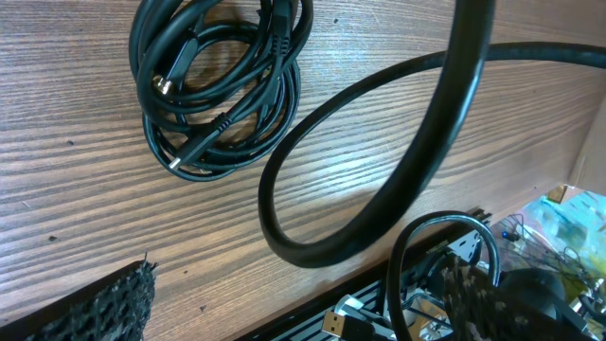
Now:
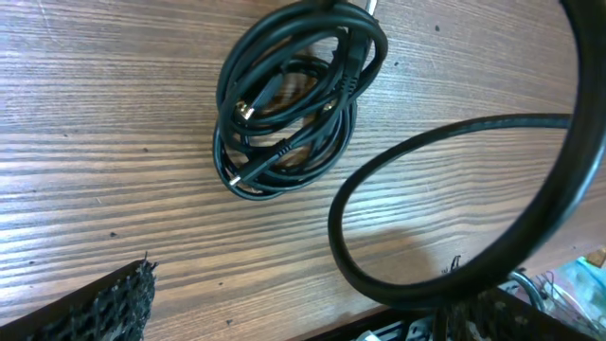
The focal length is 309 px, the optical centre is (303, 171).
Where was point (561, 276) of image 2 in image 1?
[529, 216]
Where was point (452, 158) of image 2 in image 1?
[408, 115]
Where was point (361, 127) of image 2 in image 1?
[308, 92]
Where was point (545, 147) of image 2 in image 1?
[498, 94]
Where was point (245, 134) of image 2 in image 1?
[180, 113]
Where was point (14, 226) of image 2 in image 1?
out of view
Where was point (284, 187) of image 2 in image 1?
[234, 163]
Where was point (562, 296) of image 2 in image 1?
[532, 235]
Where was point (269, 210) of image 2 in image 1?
[224, 190]
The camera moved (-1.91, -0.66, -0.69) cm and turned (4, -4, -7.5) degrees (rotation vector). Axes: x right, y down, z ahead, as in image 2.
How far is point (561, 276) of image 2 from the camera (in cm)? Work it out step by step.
Match in image 1: (529, 216)
Lens distortion: small
Without the rotation = (529, 216) rotated by (-4, 4, 7.5) degrees = (558, 274)
Shift in x = 558 - 561 = -3 px, too small to triangulate
Estimated depth ~ 194.1 cm
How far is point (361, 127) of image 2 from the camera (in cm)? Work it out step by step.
Match in image 1: (308, 92)
Lens distortion: small
Without the rotation = (308, 92) rotated by (-4, 4, 7.5) degrees = (338, 117)
Shift in x = 338 - 361 = -23 px
Pixels from centre = 338 - 303 = 35 px
Depth = (focal length * move right - pixels from centre * move ahead) / shift = (309 * (-1.91) - 35 * (-0.69)) / (-23) = (-590.19 - (-24.15)) / (-23) = -566.04 / (-23) = 24.6 cm
